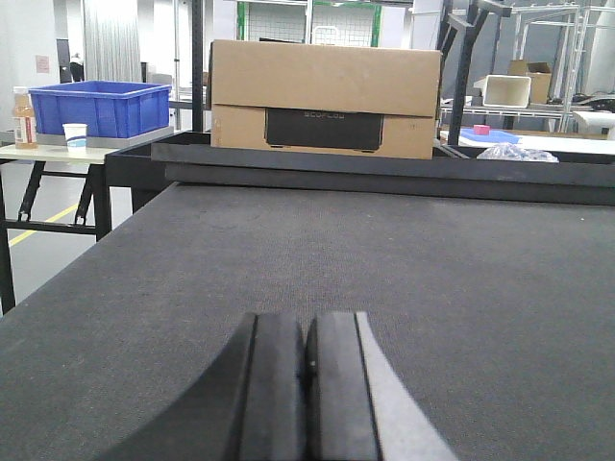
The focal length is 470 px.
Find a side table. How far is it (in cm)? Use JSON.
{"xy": [47, 155], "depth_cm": 137.0}
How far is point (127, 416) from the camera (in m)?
0.335
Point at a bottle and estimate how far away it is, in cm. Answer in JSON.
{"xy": [24, 116], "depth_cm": 141.5}
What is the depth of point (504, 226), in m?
0.806
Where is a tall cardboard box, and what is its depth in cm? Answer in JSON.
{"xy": [322, 96], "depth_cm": 94.4}
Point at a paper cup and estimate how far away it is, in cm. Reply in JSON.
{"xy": [74, 135], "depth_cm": 141.9}
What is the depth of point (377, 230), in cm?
75.0
